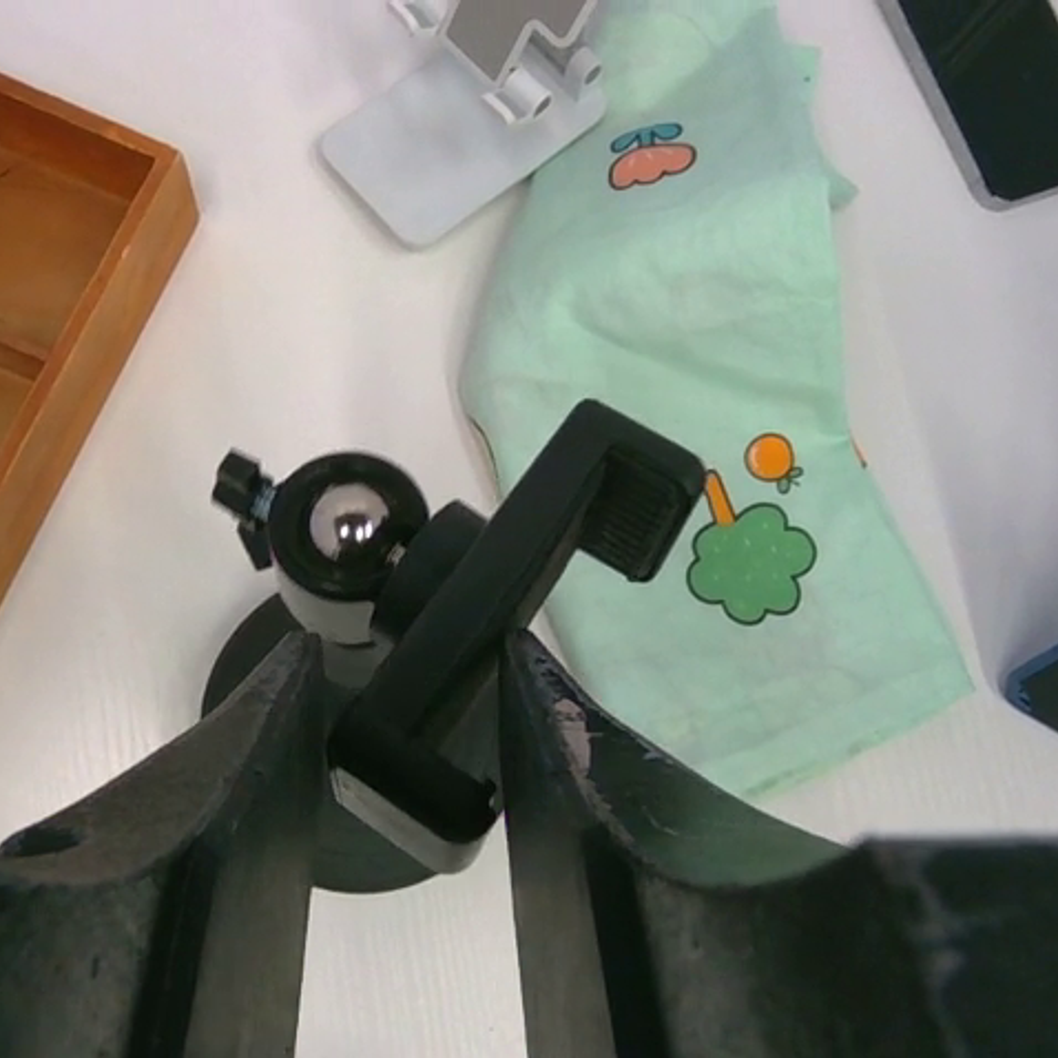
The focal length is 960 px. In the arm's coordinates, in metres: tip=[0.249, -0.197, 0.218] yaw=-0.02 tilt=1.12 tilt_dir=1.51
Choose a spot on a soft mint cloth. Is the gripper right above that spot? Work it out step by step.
Soft mint cloth: pixel (775, 658)
Where the gripper would land: (409, 654)
Error right in the image ≈ 0.153 m
Error up in the image ≈ 0.020 m
Image right, in the arm's axes = (cos(yaw), sin(yaw)) = (cos(-0.02), sin(-0.02)) = (1.000, -0.020)
Image up, in the arm's axes = (-sin(yaw), cos(yaw)) = (0.020, 1.000)
Move = error right × image right + error up × image up = 0.153 × (1.000, -0.020) + 0.020 × (0.020, 1.000) = (0.153, 0.017) m
Goal = tip + move = (0.249, -0.197) + (0.153, 0.017) = (0.402, -0.180) m
Distance to move = √(0.153² + 0.017²) = 0.154 m
Lined up (within 0.02 m)? 0.154 ≥ 0.02, so no
